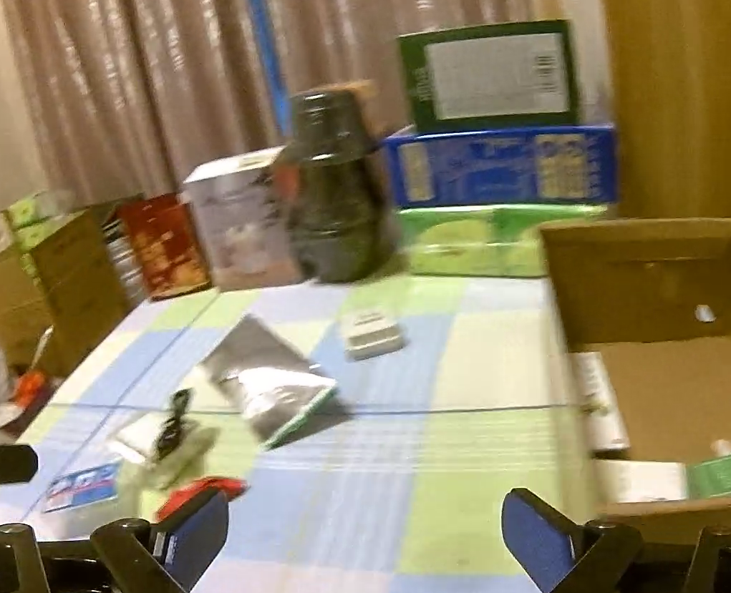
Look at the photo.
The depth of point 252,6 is 1444 millimeters.
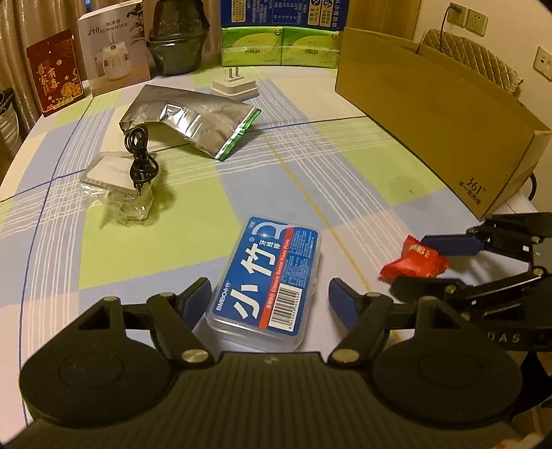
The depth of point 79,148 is 278 millimeters.
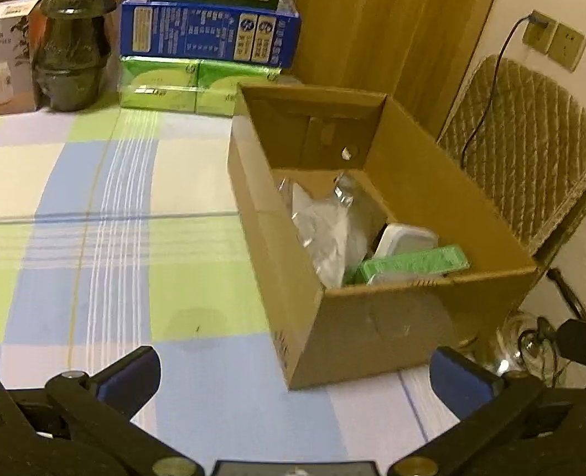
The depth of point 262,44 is 581 millimeters.
